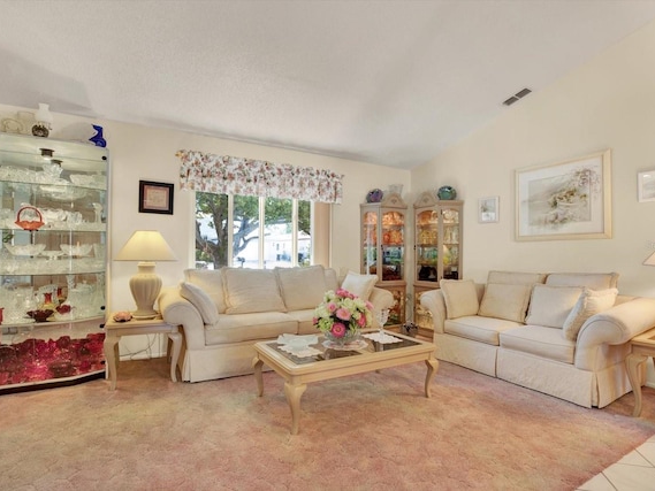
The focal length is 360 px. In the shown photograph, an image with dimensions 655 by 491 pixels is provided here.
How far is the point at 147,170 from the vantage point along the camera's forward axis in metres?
3.71

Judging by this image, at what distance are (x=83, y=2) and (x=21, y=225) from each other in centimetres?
182

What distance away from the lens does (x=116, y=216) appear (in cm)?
356

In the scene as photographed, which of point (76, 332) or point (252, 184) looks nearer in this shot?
point (76, 332)

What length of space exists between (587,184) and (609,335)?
1665 millimetres

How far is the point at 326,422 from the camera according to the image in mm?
2338

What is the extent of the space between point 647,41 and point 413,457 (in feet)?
12.5

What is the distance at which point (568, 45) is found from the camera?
3.14m

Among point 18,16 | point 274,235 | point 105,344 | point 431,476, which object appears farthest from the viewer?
point 274,235

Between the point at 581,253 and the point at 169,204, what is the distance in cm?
423

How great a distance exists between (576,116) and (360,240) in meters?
2.75

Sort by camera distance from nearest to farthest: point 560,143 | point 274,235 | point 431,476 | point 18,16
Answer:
1. point 431,476
2. point 18,16
3. point 560,143
4. point 274,235

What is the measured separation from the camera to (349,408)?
8.33ft

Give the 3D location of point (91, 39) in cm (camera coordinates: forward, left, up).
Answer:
(252, 169, 147)

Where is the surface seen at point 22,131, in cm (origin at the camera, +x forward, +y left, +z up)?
(307, 267, 100)

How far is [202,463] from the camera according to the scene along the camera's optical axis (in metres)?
1.88

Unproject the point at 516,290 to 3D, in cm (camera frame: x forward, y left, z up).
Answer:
(361, -189, -45)

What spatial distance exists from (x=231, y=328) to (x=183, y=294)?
1.69 ft

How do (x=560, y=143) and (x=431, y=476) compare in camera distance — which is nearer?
(x=431, y=476)

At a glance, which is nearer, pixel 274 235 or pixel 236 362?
pixel 236 362

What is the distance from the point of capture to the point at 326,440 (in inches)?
83.3

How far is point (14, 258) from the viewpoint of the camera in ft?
9.66

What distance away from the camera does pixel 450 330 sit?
3.63 metres
